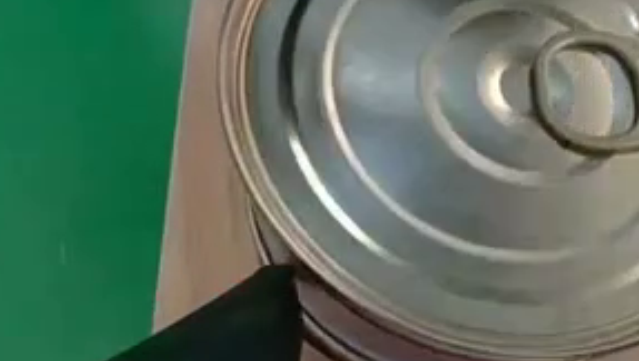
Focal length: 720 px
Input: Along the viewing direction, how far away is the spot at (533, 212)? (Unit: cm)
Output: Approximately 9.9 cm.
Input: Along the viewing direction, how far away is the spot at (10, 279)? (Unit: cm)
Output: Roughly 22.4 cm.
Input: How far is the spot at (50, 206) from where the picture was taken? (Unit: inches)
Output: It's about 9.2 in away.
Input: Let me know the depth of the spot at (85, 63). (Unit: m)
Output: It's 0.258 m away.
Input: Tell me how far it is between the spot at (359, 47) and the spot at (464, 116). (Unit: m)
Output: 0.019 m
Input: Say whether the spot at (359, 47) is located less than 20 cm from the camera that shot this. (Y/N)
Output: Y
